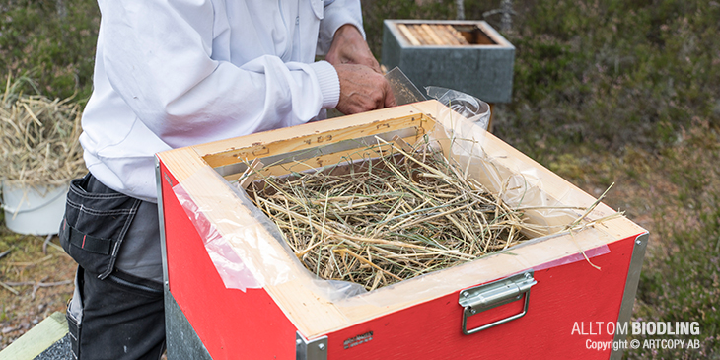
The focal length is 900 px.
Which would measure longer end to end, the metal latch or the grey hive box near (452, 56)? the grey hive box
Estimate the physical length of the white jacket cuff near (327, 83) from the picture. Best guess, 0.09 metres.
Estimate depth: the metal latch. 1.23 metres from the camera.
